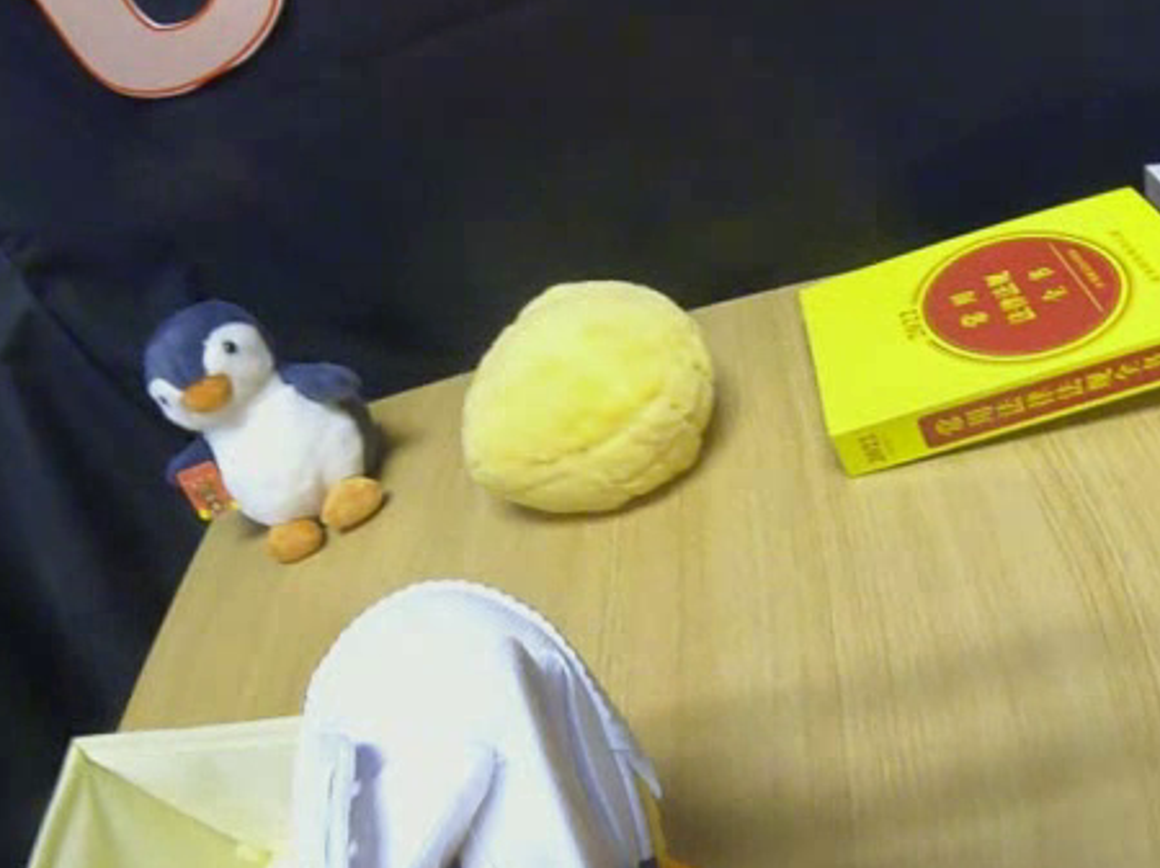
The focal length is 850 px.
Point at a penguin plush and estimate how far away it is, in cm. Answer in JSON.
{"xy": [271, 415], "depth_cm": 57.4}
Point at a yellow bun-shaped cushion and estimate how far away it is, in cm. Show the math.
Location: (594, 382)
Endpoints: (465, 396), (712, 396)
Span in the image = 712 - 465 = 247 px
Actual span ~ 14.8 cm
Depth = focal length * actual span / span in the image = 850 * 14.8 / 247 = 50.9 cm
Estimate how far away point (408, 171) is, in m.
0.69
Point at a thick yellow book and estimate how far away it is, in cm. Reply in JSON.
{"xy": [1053, 312], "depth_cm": 42.8}
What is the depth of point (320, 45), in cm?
58.7
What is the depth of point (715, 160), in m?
0.65
